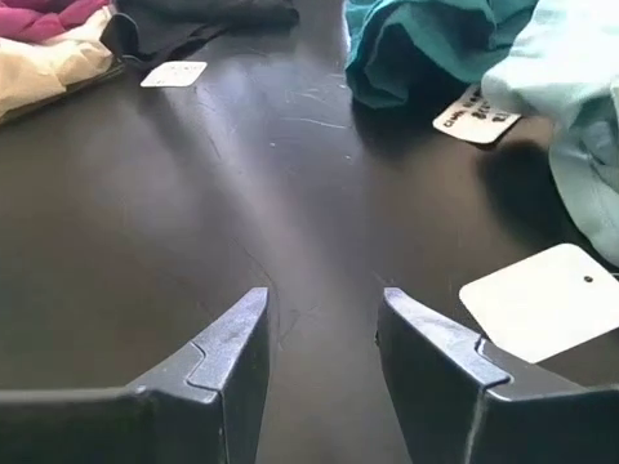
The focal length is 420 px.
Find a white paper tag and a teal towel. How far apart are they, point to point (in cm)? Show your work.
White paper tag: at (544, 304), depth ≈ 15.0 cm
Teal towel: at (458, 32), depth ≈ 23.0 cm
Gap in the image plane ≈ 13.6 cm
Depth gap = 23.0 - 15.0 = 8.0 cm
Distance = √(gap in the image plane² + depth gap²) = √(13.6² + 8.0²) = 15.8 cm
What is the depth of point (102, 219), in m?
0.240
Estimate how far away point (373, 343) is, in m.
0.154
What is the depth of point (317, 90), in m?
0.284
